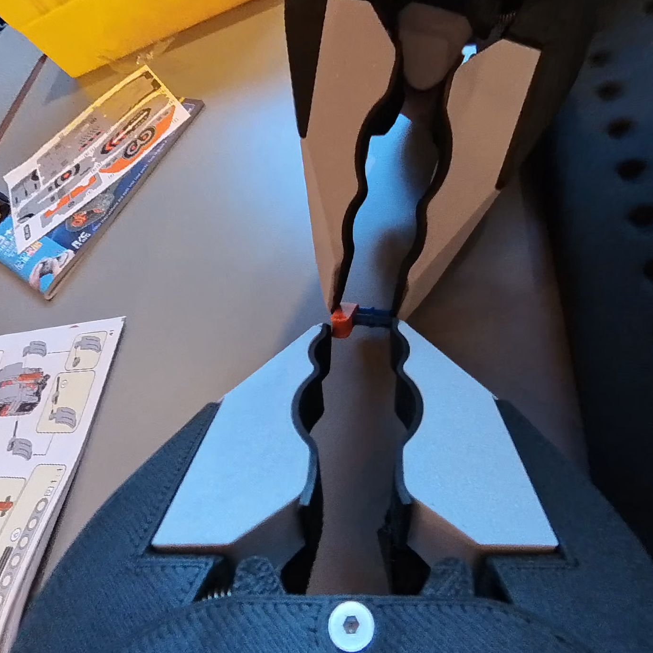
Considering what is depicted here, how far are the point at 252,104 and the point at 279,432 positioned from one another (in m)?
0.281

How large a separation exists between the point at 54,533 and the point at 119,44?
1.418 feet

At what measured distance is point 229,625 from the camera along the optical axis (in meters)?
0.048

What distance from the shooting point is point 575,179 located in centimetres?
14.3

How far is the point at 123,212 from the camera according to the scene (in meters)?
0.304

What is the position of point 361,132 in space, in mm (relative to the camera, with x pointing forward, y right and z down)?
(137, 13, -65)

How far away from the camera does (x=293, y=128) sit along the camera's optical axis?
264mm

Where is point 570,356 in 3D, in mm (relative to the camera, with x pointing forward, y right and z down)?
(132, 91, 12)

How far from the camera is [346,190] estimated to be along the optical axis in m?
0.142

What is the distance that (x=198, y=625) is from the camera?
49 millimetres

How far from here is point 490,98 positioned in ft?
0.416

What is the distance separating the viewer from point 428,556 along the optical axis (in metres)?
0.069

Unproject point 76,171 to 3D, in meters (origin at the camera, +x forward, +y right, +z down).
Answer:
(0.355, -0.203, -0.125)

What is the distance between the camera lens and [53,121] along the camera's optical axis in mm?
429
